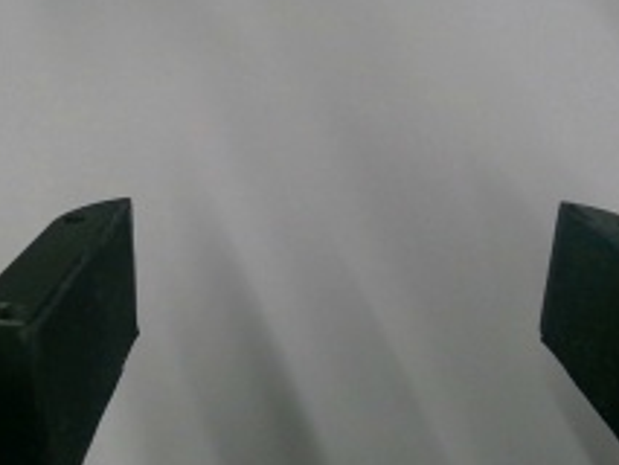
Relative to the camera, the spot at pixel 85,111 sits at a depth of 0.162 m.
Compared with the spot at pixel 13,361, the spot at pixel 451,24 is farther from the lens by 0.107 m.
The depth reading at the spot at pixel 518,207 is 0.153 m.
